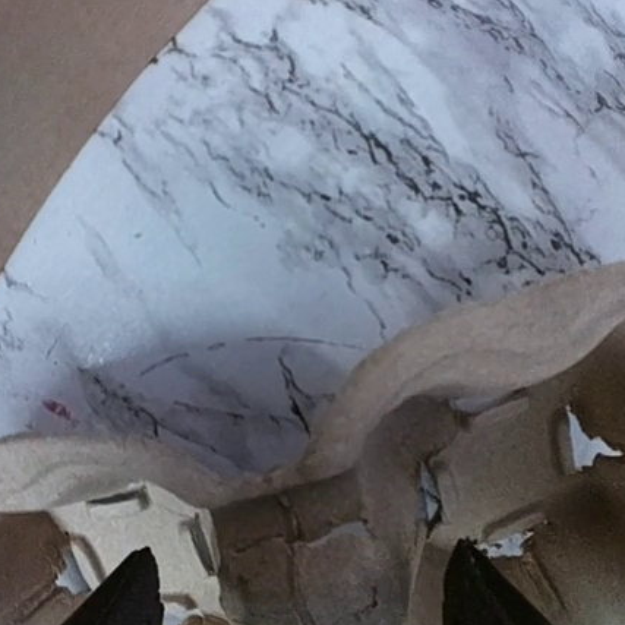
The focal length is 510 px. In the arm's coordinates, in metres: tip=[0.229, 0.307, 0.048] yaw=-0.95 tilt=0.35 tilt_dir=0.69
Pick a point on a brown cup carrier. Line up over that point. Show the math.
Brown cup carrier: pixel (303, 567)
Where the gripper would land: (302, 577)
Error right in the image: about 0.000 m
Error up in the image: about 0.012 m
Image right, in the arm's axes = (cos(yaw), sin(yaw)) = (cos(-0.95), sin(-0.95)) = (0.582, -0.813)
Image up, in the arm's axes = (-sin(yaw), cos(yaw)) = (0.813, 0.582)
Move = error right * image right + error up * image up = 0.000 * (0.582, -0.813) + 0.012 * (0.813, 0.582) = (0.010, 0.007) m
Target = tip + move = (0.229, 0.307) + (0.010, 0.007) = (0.239, 0.314) m
Length of the move = sqrt(0.010^2 + 0.007^2) = 0.012 m
Already lined up (within 0.02 m)? 0.012 < 0.02, so yes
